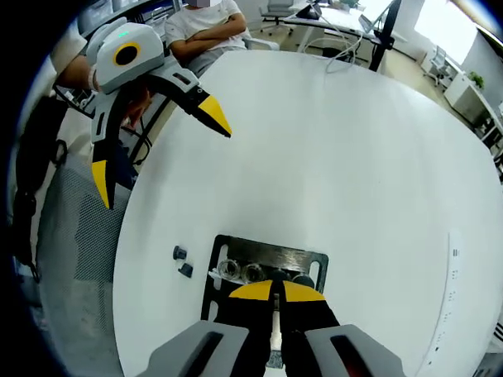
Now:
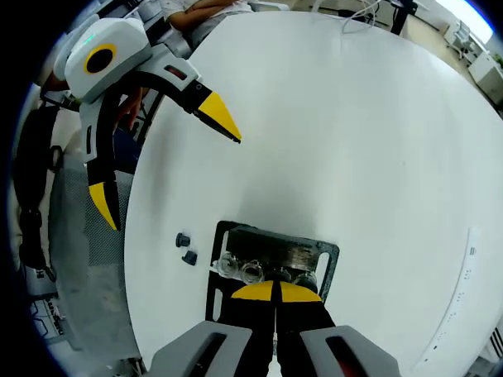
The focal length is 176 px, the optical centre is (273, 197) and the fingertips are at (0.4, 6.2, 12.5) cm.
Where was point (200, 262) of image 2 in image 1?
[196, 274]
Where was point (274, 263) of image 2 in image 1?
[271, 266]
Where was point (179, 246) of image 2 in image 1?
[176, 259]
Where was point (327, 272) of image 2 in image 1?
[318, 279]
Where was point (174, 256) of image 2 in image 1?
[169, 268]
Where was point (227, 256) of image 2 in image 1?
[227, 260]
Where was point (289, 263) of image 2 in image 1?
[286, 265]
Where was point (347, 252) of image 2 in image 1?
[335, 261]
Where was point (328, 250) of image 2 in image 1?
[318, 258]
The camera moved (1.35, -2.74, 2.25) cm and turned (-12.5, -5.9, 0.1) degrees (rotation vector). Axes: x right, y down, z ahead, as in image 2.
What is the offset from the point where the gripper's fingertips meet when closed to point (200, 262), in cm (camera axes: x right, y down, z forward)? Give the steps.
Match in image 1: (196, 274)
Lens distortion: too large to triangulate
Estimated depth ≈ 19.3 cm
Right of the camera ≈ -8.9 cm
Down from the camera ≈ 8.0 cm
From the fingertips = (right, down, depth) − fingertips = (-8.9, 8.0, 19.3) − (0.4, 6.2, 12.5) = (-9.3, 1.8, 6.8) cm
Is that point where the fingertips would close? no
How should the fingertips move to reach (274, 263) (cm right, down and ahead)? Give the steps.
Match in image 1: (271, 266)
Lens distortion: small
Without the rotation = (271, 266) rotated by (12.5, 5.9, -0.1) degrees = (289, 225)
Parallax in y = 225 − 263 = -38 px
Pixels from centre = 225 − 197 = 28 px
Depth = (focal length × move down − pixels from centre × move ahead) ÷ parallax = (176 × (-2.74) − 28 × 2.25) ÷ (-38) = (-482.24 − 63) ÷ (-38) = -545.24 ÷ (-38) = 14.3 cm
Right of the camera ≈ 0.1 cm
Down from the camera ≈ 5.6 cm
From the fingertips = (right, down, depth) − fingertips = (0.1, 5.6, 14.3) − (0.4, 6.2, 12.5) = (-0.3, -0.6, 1.8) cm
Is that point where the fingertips would close? no
